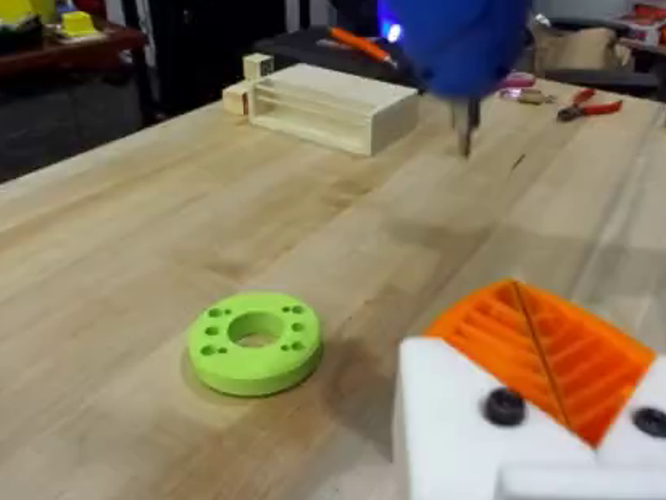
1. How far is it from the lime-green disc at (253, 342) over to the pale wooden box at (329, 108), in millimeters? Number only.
374
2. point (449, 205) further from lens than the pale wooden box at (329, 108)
no
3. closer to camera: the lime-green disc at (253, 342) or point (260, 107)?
lime-green disc at (253, 342)
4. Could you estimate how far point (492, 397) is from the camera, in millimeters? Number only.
112
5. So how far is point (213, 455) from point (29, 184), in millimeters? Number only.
411
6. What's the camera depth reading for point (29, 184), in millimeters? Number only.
618
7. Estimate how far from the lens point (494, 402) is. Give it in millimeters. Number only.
111
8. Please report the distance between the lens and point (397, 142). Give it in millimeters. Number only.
720
